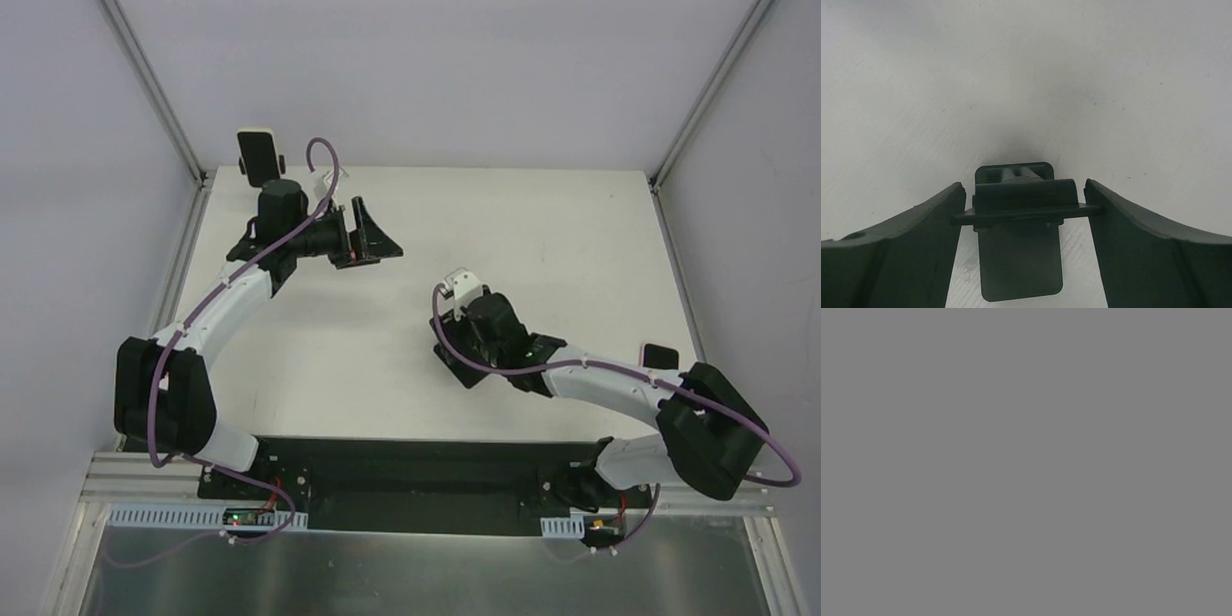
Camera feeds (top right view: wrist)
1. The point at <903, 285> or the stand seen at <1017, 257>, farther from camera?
the stand seen at <1017, 257>
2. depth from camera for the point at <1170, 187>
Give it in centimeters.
approx. 23.7cm
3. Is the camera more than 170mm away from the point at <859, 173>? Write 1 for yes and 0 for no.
1
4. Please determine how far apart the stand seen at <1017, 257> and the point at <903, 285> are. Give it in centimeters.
approx. 14.5cm
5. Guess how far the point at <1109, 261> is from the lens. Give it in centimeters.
approx. 10.7cm
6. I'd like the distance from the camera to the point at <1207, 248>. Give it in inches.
approx. 1.9in
